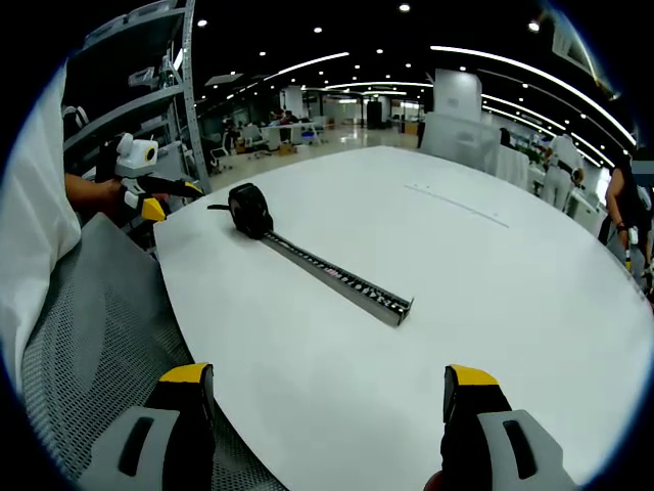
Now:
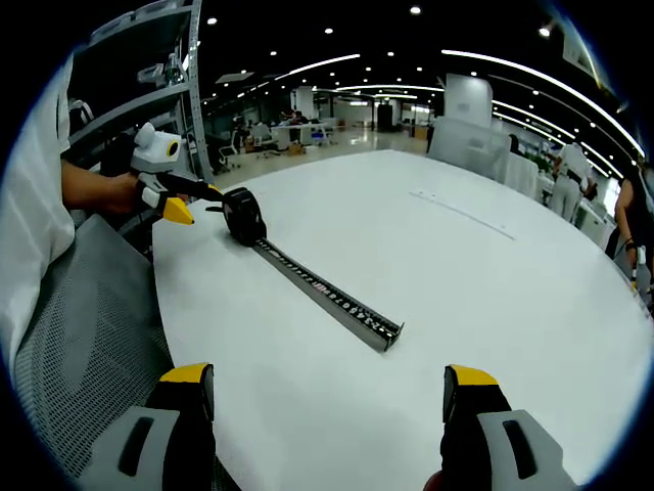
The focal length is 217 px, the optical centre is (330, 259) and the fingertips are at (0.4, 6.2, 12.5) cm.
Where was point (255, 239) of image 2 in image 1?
[263, 232]
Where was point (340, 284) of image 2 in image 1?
[350, 269]
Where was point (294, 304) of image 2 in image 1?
[304, 291]
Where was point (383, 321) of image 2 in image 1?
[394, 299]
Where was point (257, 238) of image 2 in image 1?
[264, 231]
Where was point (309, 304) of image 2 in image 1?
[321, 288]
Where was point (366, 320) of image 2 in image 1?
[378, 298]
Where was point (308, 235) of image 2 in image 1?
[313, 227]
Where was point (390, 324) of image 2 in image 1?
[400, 300]
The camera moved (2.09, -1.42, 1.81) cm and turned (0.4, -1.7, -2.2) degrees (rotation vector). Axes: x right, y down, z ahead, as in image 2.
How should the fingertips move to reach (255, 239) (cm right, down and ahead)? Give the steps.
Match in image 1: (263, 232)
Lens distortion: small
Without the rotation = (263, 232) rotated by (-0.4, 1.7, 2.2) degrees = (271, 231)
Disparity in x = 271 - 255 = 16 px
Pixels from centre = 271 - 330 = -59 px
Depth = (focal length * move right - pixels from centre * move ahead) / disparity = (217 * 2.09 - (-59) * 1.81) / 16 = (453.53 - (-106.79)) / 16 = 560.32 / 16 = 35.0 cm
Right of the camera: about -12.6 cm
Down from the camera: about -3.4 cm
Offset = (right, down, depth) - fingertips = (-12.6, -3.4, 35.0) - (0.4, 6.2, 12.5) = (-13.0, -9.6, 22.5) cm
Is that point where the fingertips would close? no
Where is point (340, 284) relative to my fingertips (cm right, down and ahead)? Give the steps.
Match in image 1: (350, 269)
Lens distortion: small
Without the rotation = (350, 269) rotated by (-0.4, 1.7, 2.2) degrees = (356, 271)
Disparity in x = 356 - 340 = 16 px
Pixels from centre = 356 - 330 = 26 px
Depth = (focal length * move right - pixels from centre * move ahead) / disparity = (217 * 2.09 - 26 * 1.81) / 16 = (453.53 - 47.06) / 16 = 406.47 / 16 = 25.4 cm
Right of the camera = (x - centre x) * depth / focal length = (340 - 330) * 25.4 / 217 = 1.2 cm
Down from the camera = (y - centre y) * depth / focal length = (284 - 259) * 25.4 / 217 = 2.9 cm
Offset = (right, down, depth) - fingertips = (1.2, 2.9, 25.4) - (0.4, 6.2, 12.5) = (0.8, -3.3, 12.9) cm
Is that point where the fingertips would close? no
